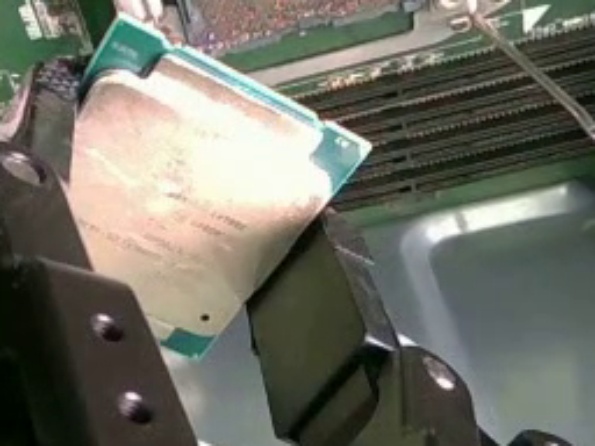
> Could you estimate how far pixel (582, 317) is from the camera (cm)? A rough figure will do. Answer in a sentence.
The camera is 25 centimeters from pixel (582, 317).
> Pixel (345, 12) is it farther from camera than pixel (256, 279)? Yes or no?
yes
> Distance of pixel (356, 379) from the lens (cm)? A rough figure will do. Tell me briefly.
13 centimeters, roughly.
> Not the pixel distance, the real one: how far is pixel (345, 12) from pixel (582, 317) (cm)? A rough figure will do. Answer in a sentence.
It comes to 10 centimeters.
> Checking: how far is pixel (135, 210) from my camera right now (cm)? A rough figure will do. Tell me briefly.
Looks like 15 centimeters.
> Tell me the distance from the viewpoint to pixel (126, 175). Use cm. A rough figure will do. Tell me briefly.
About 14 centimeters.
